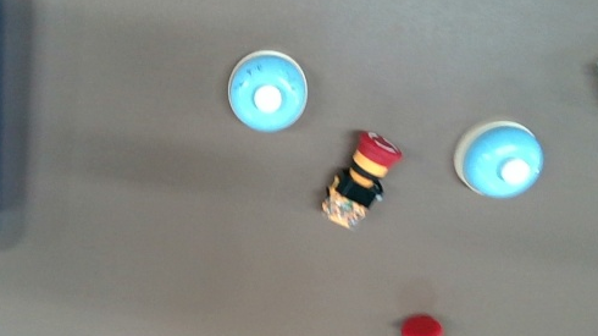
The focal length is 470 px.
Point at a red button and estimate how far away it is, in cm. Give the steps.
Location: (420, 330)
Endpoints: (402, 329), (442, 329)
Span in the image = 442 - 402 = 40 px
Actual span ≈ 3.7 cm
Depth = focal length × actual span / span in the image = 470 × 3.7 / 40 = 43.5 cm
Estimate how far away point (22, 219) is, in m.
0.450
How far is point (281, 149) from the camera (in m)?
0.409
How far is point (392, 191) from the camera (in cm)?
41.9
